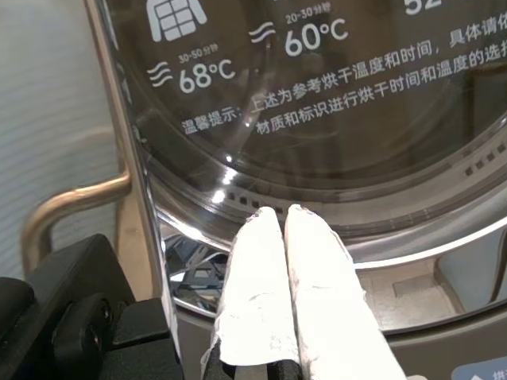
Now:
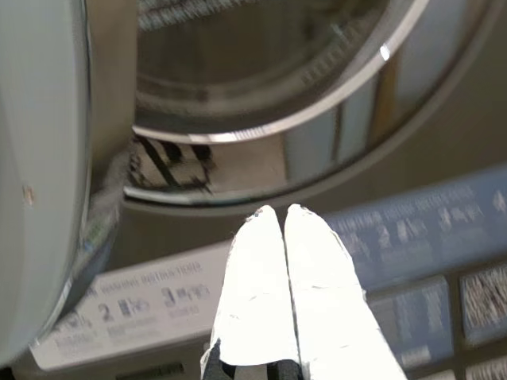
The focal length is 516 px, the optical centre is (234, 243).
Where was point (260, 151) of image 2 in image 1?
[411, 274]
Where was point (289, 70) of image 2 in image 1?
[451, 171]
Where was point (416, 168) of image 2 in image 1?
out of view
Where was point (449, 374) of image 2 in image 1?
out of view
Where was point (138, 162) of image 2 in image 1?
hidden
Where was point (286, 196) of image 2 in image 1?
[443, 331]
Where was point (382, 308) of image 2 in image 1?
out of view
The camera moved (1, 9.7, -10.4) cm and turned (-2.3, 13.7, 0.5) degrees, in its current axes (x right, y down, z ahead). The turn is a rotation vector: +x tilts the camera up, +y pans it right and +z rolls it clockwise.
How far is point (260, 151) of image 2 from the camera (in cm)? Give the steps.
Same point in image 1: (411, 274)
Lens distortion: small
Corrected for the turn = (411, 274) rotated by (2.3, -13.7, -0.5) degrees = (281, 251)
Shift in y = 251 - 151 = 100 px
Pixels from centre = 251 - 243 = 8 px
Depth = (focal length * move down - pixels from centre * move ahead) / shift = (516 * 9.7 - 8 * (-10.4)) / 100 = (5005.2 - (-83.2)) / 100 = 5088.4 / 100 = 50.9 cm
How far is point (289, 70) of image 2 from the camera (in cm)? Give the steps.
Same point in image 1: (451, 171)
Lens distortion: small
Corrected for the turn = (451, 171) rotated by (2.3, -13.7, -0.5) degrees = (317, 154)
Shift in y = 154 - 70 = 84 px
Pixels from centre = 154 - 243 = -89 px
Depth = (focal length * move down - pixels from centre * move ahead) / shift = (516 * 9.7 - (-89) * (-10.4)) / 84 = (5005.2 - 925.6) / 84 = 4079.6 / 84 = 48.6 cm
